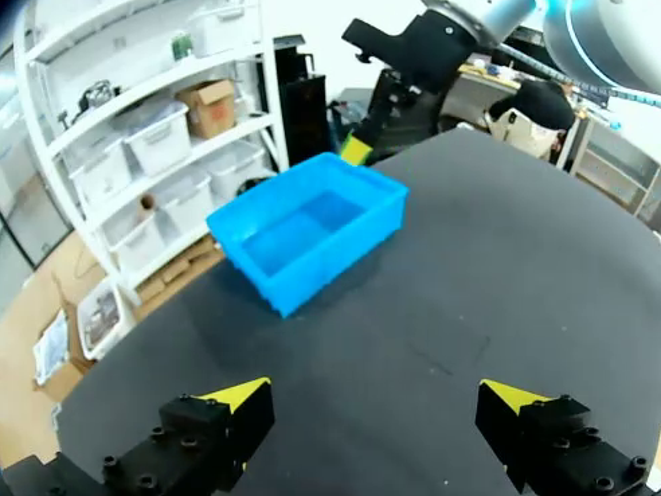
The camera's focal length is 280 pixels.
Q: the depth at point 406,285? (in centimeters) Tell me briefly.
A: Maybe 34cm.
Q: In this picture, how far from the camera is point 180,195? (in centimeters) Answer in a sentence.
A: I'd estimate 125cm.
Q: For the box near 309,229 and point 341,460, whose distance to the camera is larger? Answer in a sentence.
A: The box near 309,229 is the farther one.
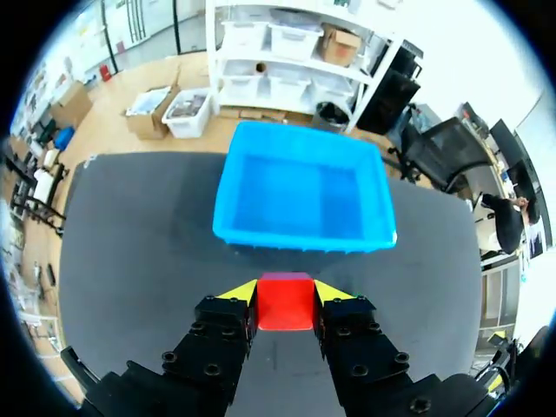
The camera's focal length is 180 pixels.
Q: the depth at the blue box near 303,195? (in centimeters) Tell me briefly.
A: Maybe 29cm.
Q: In this picture, how far from the camera is the red cube near 285,302? (in centimeters) Answer in a sentence.
A: I'd estimate 10cm.
Q: For point 340,195 and point 341,242, whose distance to the camera is larger? Answer in a sentence.
A: Point 340,195 is the farther one.
